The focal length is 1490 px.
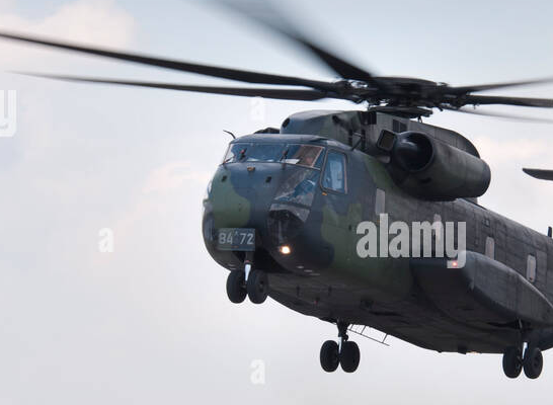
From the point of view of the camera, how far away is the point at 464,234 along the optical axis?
34358 mm

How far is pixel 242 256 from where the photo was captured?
30.2 meters

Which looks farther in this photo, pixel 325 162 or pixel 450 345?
pixel 450 345

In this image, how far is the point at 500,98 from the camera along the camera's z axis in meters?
32.0

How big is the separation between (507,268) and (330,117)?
19.4 ft

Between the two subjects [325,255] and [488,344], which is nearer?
[325,255]

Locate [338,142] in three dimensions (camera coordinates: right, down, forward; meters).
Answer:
(1.33, -1.29, 31.92)

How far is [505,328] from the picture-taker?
35.5 meters

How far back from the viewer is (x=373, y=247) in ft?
105

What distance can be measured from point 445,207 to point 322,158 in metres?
4.35

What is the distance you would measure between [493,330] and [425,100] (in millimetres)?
6154

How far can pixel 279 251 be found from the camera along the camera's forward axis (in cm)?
3005

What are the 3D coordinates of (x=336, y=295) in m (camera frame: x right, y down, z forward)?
(1.31, 2.01, 32.42)

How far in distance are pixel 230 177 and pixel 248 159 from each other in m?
0.58

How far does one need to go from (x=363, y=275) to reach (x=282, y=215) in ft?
9.33

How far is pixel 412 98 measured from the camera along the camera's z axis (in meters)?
32.9

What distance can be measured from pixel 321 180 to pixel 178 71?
3.62m

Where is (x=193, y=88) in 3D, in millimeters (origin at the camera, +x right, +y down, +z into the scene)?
(-1698, -2357, 31407)

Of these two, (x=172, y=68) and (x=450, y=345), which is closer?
(x=172, y=68)

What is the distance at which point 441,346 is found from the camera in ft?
121

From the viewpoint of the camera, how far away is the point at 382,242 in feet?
105
